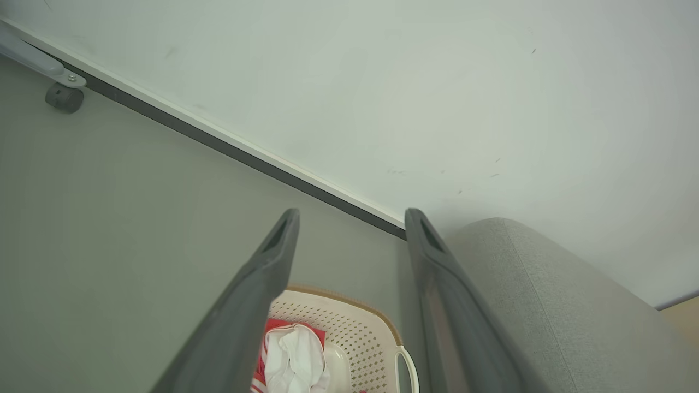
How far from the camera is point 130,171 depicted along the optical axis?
52.3cm

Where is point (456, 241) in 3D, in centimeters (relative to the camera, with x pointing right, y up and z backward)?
(26.7, -8.7, -66.3)

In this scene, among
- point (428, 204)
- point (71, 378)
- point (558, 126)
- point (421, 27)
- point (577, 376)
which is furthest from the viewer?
point (428, 204)

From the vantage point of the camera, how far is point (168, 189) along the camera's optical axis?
549 mm

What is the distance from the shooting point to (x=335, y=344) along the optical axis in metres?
0.536

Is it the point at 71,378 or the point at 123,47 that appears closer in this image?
the point at 71,378

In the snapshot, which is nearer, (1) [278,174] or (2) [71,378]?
(2) [71,378]

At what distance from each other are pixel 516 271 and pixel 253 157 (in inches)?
26.09

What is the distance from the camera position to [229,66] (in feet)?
1.774

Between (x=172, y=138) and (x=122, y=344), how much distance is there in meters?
0.460

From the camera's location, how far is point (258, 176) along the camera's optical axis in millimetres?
705

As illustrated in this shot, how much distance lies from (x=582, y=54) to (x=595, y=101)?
0.122m

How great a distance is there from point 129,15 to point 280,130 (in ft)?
1.172

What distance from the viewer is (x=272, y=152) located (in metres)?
0.676

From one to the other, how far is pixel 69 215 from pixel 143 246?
0.416 ft

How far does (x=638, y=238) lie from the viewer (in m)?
0.833

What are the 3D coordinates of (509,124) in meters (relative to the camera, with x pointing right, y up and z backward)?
(0.370, 0.193, -0.601)

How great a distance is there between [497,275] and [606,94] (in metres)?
0.464

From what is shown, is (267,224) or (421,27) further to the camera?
(267,224)

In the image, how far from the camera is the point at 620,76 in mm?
516

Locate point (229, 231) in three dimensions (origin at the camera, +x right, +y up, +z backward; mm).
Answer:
(-269, -52, -573)

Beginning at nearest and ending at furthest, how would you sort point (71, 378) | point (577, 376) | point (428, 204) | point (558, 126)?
point (71, 378) → point (577, 376) → point (558, 126) → point (428, 204)

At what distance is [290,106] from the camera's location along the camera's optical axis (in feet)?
1.946
